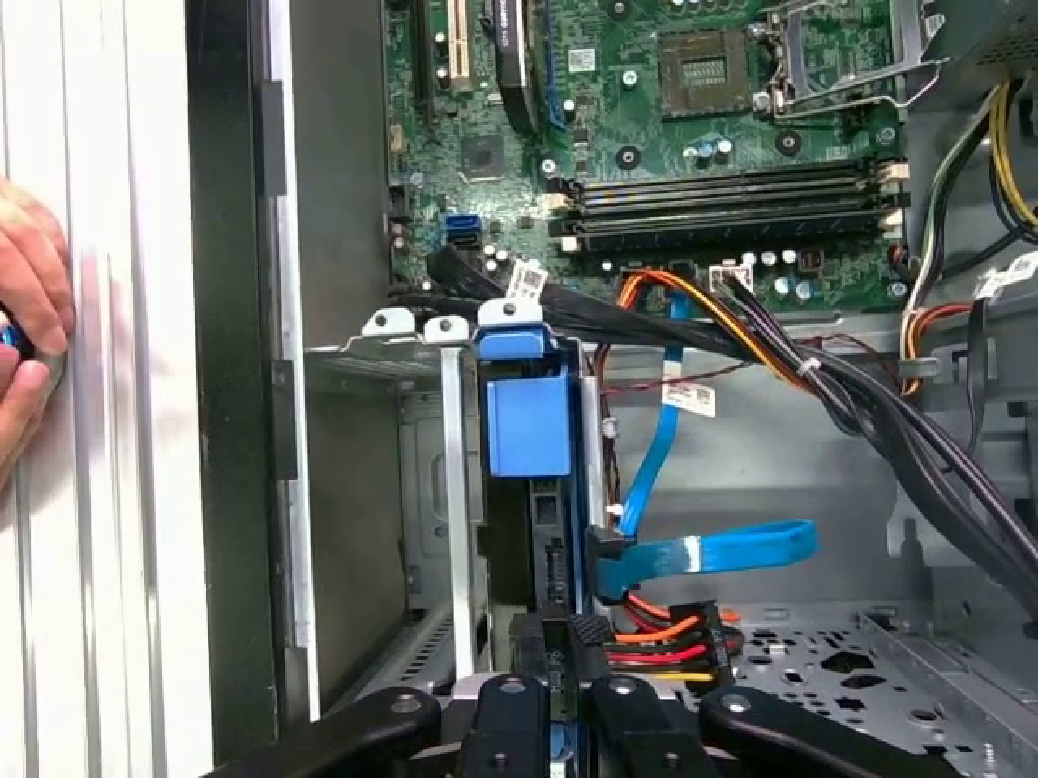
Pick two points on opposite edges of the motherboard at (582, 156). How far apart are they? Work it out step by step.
True span: about 24.6 cm
Endpoints: (390, 156), (900, 156)
Span in the image = 900 - 390 = 510 px
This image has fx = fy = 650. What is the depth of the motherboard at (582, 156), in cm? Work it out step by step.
Distance from the camera = focal length * true span / span in the image = 650 * 24.6 / 510 = 31.4 cm
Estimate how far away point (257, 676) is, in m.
0.17
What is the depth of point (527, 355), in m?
0.17
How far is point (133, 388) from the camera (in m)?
0.36
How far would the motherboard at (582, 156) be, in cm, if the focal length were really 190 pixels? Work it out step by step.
Distance from the camera = focal length * true span / span in the image = 190 * 24.6 / 510 = 9.2 cm
